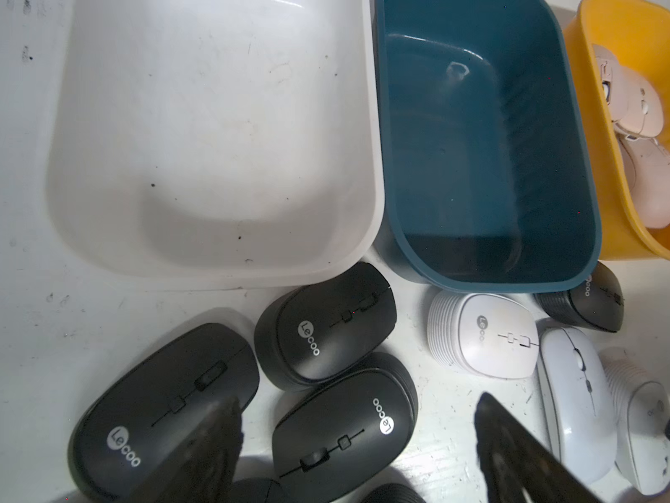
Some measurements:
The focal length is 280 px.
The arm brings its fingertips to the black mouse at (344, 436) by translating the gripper 7 mm left, 80 mm down and 39 mm forward.
